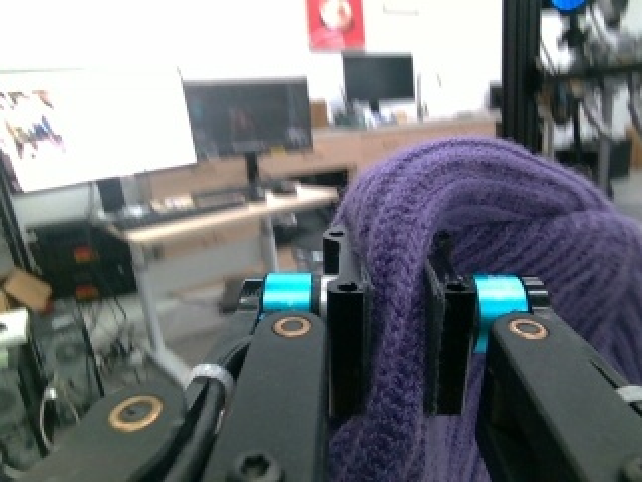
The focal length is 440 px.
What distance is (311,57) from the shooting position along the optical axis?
3.233 metres

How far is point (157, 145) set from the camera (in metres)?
1.640

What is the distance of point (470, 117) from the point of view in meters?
3.428

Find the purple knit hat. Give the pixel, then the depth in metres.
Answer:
[506,231], 0.106 metres

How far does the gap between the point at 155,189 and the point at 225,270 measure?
75.3 centimetres

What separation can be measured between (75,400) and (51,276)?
1238 millimetres

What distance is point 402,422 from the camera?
86 millimetres

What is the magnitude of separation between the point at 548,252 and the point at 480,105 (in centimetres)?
411.7

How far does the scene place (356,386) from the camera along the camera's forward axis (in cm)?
8.8

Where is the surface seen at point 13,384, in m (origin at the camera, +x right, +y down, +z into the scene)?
(-0.861, 0.402, 1.253)

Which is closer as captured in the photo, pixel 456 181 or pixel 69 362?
pixel 456 181

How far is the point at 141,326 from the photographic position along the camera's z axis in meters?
2.198

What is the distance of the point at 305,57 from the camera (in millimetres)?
3215

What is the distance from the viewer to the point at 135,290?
8.661 ft

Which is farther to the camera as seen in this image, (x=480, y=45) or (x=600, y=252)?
(x=480, y=45)

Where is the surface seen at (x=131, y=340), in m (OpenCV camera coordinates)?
(-0.863, 0.453, 2.024)

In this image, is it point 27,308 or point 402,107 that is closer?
point 27,308

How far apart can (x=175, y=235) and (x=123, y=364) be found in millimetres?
849
